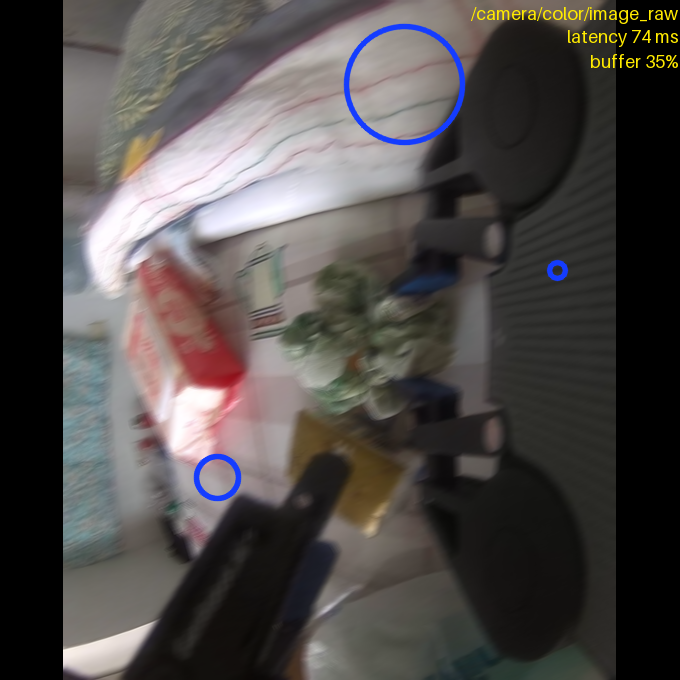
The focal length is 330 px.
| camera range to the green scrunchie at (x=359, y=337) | 13.5 cm |
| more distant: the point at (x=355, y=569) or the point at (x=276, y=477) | the point at (x=276, y=477) |
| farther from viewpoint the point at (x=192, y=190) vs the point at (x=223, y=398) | the point at (x=223, y=398) |
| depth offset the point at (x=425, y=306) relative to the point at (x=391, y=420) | -6.5 cm |
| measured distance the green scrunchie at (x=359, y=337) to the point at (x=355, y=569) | 20.6 cm |
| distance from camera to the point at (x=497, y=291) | 5.9 cm |
